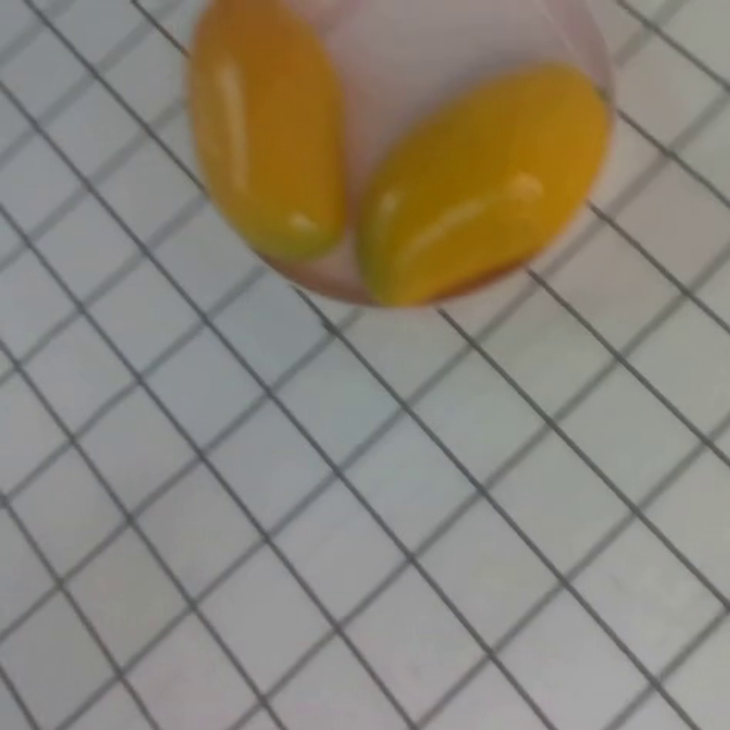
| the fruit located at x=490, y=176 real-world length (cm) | 11.6 |
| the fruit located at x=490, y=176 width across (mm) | 70 |
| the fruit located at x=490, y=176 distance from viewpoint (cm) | 36.0 |
